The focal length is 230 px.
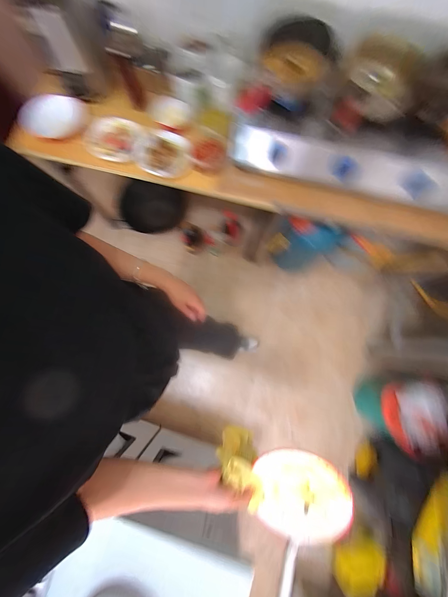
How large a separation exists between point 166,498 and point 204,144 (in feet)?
3.152

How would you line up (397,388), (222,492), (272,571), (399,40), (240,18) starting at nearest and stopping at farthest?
1. (222,492)
2. (399,40)
3. (240,18)
4. (397,388)
5. (272,571)

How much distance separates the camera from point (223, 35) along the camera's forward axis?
75.5 centimetres

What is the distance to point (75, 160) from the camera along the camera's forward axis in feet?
2.696

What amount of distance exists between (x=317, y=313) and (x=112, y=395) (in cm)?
127.9

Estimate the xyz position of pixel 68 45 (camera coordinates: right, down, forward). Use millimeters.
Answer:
(-485, -790, 705)

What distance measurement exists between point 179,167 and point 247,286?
33.66 inches

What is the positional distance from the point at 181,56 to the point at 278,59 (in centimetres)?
36.4

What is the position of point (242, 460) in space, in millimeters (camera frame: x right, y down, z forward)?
(37, 324, 450)

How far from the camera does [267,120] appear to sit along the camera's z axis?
28.09 inches

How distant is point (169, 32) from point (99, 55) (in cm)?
27.1

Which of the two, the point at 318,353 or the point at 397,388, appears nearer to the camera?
the point at 397,388

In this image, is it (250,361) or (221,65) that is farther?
(250,361)

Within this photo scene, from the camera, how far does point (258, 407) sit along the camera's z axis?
126.3 centimetres

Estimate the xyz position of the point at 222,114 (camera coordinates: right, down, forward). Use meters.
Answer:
(-0.004, -0.610, 0.746)

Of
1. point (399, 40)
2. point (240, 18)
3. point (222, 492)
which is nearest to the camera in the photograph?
point (222, 492)

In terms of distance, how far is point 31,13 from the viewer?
0.635 metres

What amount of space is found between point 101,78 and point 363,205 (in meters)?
1.012

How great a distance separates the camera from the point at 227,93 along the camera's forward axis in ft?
2.419

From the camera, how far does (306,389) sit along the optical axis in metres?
1.265

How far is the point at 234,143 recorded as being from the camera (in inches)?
28.82

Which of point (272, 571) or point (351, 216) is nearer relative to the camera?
point (351, 216)

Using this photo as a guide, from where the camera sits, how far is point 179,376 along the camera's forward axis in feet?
4.576
